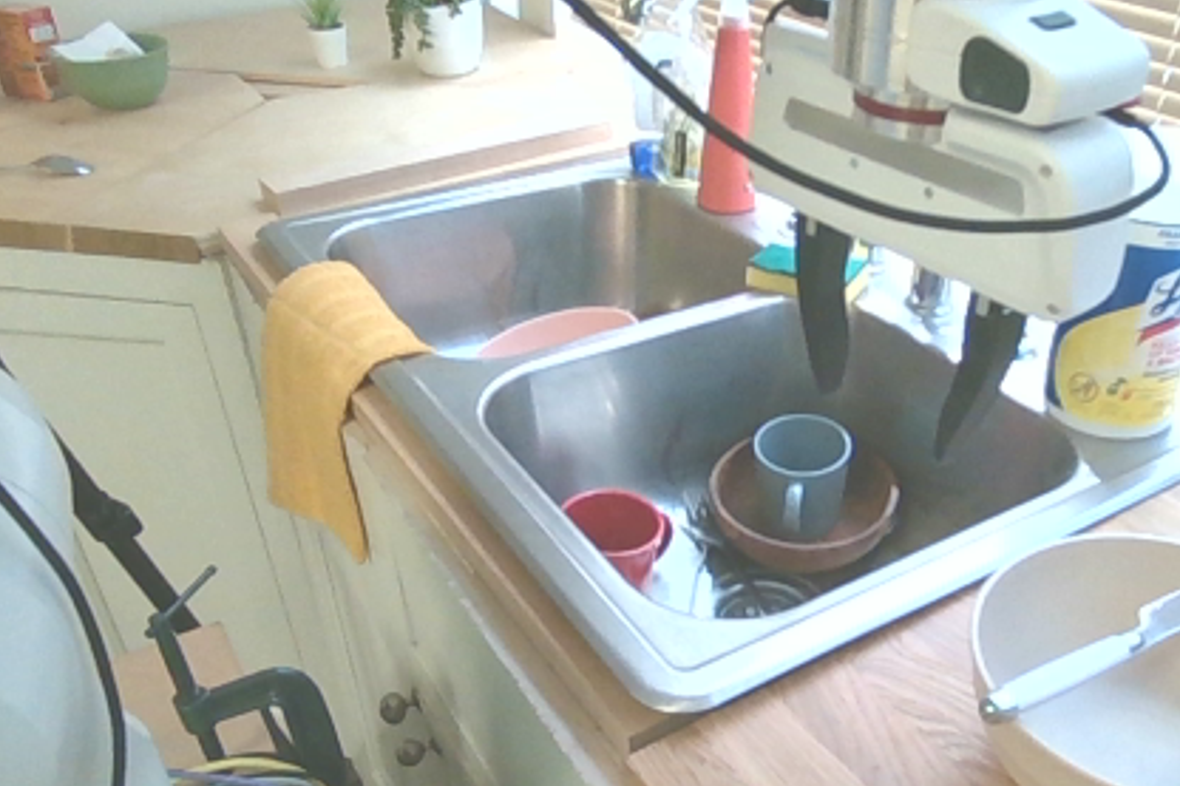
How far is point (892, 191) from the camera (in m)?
0.479
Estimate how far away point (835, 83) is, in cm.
48.1
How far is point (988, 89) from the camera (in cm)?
40.4
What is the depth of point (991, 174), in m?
0.438
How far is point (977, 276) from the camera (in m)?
0.459
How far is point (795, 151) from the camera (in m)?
0.517
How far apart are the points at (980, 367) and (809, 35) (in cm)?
16.9
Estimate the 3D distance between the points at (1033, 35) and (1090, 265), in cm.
8.4
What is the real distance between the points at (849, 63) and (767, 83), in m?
0.084
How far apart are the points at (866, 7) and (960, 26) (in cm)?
4.0
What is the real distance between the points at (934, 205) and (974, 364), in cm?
7.1
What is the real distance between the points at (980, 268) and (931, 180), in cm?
4.2
